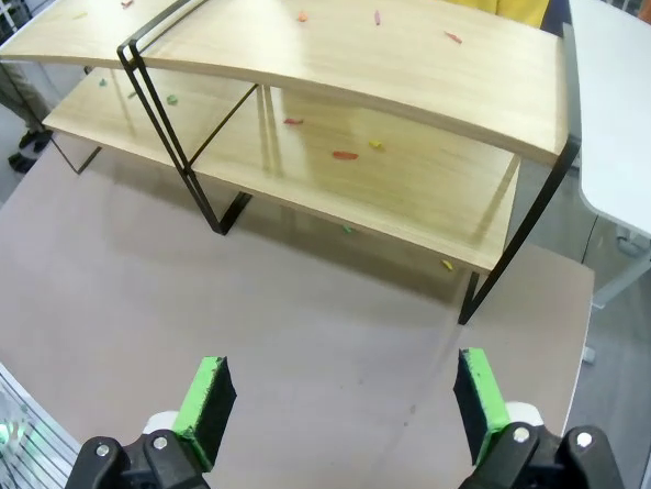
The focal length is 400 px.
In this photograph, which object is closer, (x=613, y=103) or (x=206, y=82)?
(x=206, y=82)

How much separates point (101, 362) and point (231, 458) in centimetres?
26.0

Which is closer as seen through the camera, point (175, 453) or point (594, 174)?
point (175, 453)

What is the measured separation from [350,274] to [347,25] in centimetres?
35.5

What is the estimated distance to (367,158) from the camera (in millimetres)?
482

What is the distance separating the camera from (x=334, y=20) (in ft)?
1.11

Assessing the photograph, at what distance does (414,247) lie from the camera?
425mm

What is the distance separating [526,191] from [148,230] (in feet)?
4.08

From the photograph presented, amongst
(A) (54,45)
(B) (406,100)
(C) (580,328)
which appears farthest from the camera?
(C) (580,328)

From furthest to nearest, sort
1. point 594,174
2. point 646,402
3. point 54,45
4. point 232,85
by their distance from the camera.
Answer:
point 646,402 > point 594,174 > point 232,85 > point 54,45

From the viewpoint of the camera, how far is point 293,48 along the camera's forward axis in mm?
317

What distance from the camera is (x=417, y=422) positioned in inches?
18.61

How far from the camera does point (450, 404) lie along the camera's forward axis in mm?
479

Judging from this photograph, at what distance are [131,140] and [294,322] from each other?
0.37m

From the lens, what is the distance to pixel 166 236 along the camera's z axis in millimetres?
643

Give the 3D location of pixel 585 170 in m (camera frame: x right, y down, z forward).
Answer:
(0.506, -0.145, 0.650)

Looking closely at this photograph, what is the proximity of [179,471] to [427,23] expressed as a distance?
387 millimetres

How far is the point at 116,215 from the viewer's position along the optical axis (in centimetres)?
67.7

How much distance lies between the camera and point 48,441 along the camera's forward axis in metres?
0.60

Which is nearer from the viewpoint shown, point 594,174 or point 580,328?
point 580,328

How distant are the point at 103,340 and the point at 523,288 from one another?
66.2 centimetres

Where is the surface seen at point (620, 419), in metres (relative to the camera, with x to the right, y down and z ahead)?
(1.126, 0.666, 1.111)

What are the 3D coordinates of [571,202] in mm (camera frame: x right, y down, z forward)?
(1135, -197, 1589)
